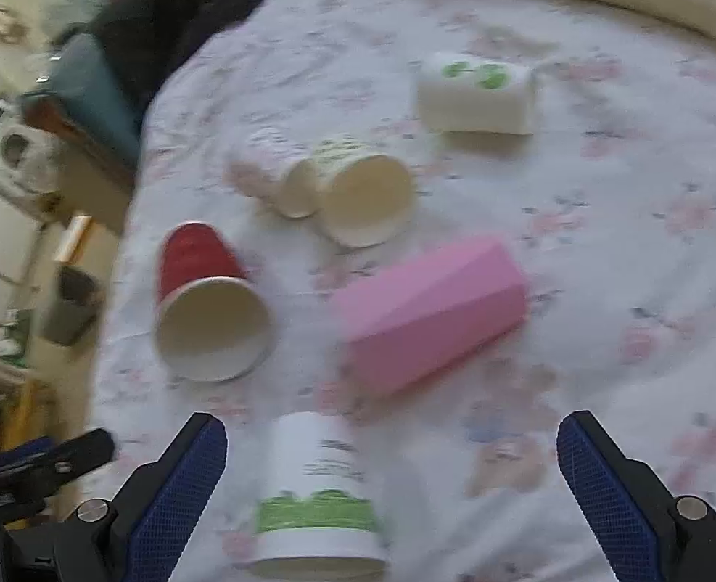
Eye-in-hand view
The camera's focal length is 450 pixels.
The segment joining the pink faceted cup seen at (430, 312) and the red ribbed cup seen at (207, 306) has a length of 155 millimeters.
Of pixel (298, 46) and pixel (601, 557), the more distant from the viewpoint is pixel (298, 46).
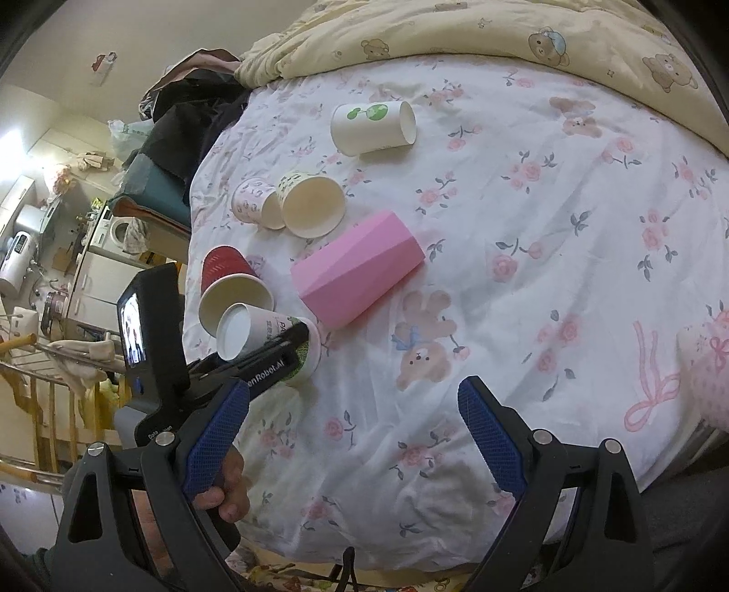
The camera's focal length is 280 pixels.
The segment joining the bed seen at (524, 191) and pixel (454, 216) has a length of 67 millimeters.
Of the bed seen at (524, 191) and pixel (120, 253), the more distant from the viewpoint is pixel (120, 253).
